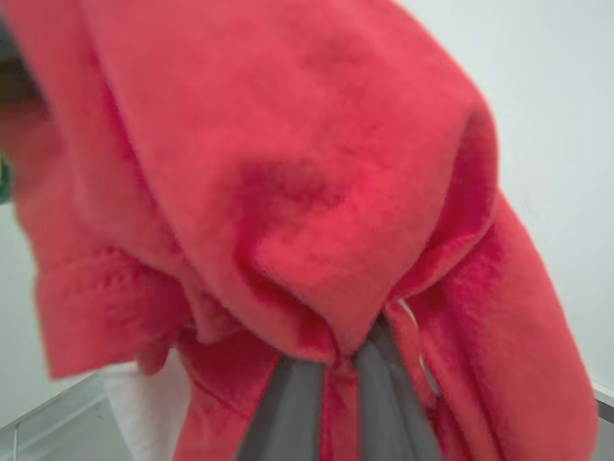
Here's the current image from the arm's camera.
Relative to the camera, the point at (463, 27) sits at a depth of 45 cm.
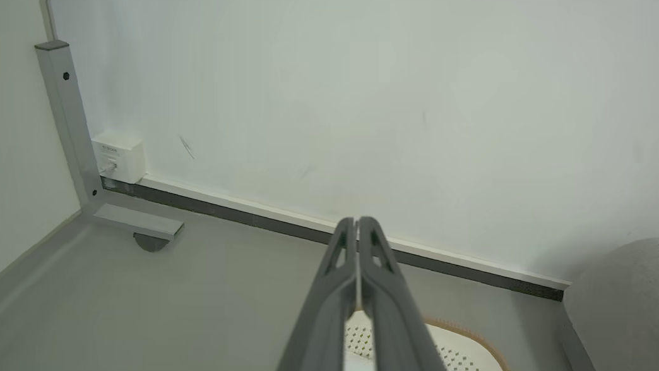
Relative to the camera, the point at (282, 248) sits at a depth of 75 cm.
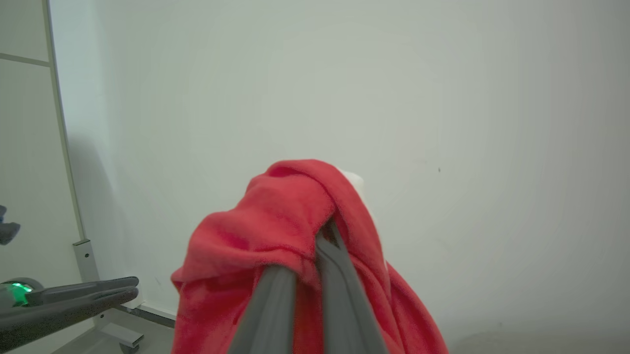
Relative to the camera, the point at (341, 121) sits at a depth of 54 cm.
